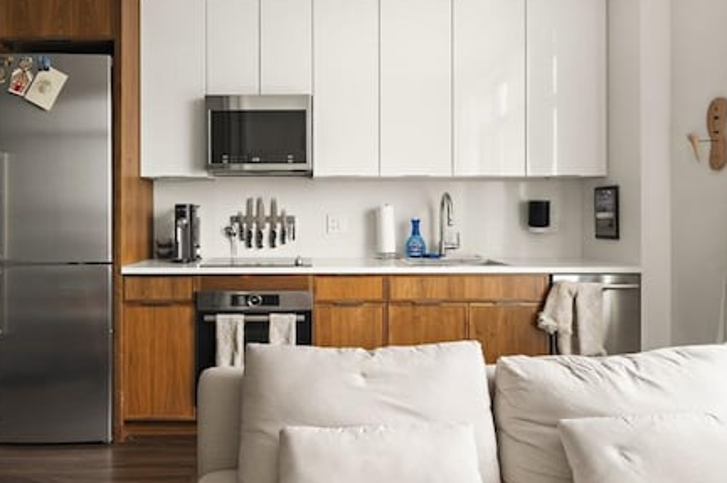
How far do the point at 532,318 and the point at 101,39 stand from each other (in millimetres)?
2746

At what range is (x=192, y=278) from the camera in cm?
412

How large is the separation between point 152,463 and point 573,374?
2.37 metres

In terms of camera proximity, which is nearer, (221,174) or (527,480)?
(527,480)

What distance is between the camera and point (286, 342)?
160 inches

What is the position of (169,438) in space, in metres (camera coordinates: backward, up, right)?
(-4.17, -1.05, -1.04)

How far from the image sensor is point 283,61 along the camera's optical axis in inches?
176

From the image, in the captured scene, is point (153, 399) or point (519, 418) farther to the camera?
point (153, 399)

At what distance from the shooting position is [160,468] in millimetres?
3692

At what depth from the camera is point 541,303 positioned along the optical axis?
4.17 m

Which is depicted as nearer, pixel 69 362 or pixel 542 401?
pixel 542 401

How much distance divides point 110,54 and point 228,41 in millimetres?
674

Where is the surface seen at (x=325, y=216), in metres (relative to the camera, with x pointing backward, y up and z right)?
(-4.83, 0.16, -0.24)

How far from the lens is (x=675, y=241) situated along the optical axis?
161 inches

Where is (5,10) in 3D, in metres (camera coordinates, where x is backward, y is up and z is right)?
(-3.94, 1.21, -1.88)

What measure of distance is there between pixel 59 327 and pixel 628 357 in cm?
292

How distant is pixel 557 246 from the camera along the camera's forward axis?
4.89 m

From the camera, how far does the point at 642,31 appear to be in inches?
161

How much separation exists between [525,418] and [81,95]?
294 centimetres

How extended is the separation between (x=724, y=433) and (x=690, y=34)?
8.32 ft

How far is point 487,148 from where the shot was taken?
4.53 meters
